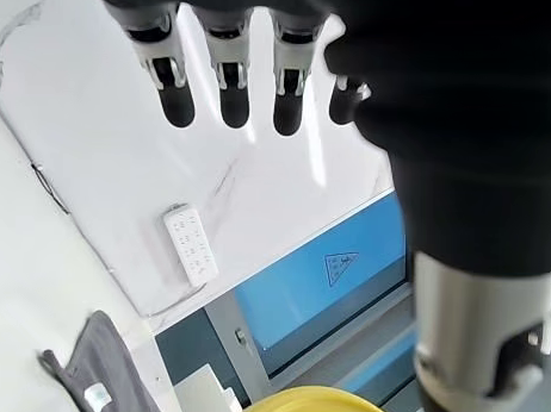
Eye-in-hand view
Q1. Please report the distance between the lens and point [20, 92]. Use cm. No need to be exact.
A1. 59 centimeters

Q2. Is point [211, 294] more than 210 centimeters from where the picture was taken? (yes/no)
A2. no

Q3. how far point [159, 38] from point [20, 92]
Use cm. No need to be exact.
A3. 58 centimeters

Q4. What distance separates point [14, 272] from the camera (cm)? No need to be exact.
A4. 32 centimeters

Q5. Is point [159, 38] farther from the camera than point [19, 99]? (yes/no)
A5. no

Q6. Using depth, how far is point [80, 359] from point [14, 272] (cm)? No need to be exact.
A6. 10 centimeters

Q7. Compute the norm of the vector from point [211, 294] to point [19, 99]. Use cm. No need to be exact.
A7. 60 centimeters

